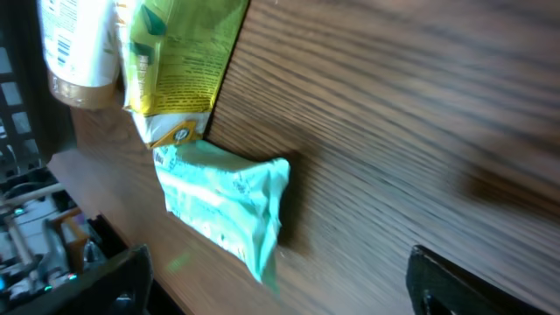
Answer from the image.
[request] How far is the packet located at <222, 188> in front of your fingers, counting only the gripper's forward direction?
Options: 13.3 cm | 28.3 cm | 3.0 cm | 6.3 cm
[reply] 6.3 cm
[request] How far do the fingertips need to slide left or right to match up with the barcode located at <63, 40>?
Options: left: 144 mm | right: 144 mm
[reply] left: 144 mm
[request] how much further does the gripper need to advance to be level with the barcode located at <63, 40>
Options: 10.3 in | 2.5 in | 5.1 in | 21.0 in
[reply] 5.1 in
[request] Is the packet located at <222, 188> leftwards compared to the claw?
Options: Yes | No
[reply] Yes
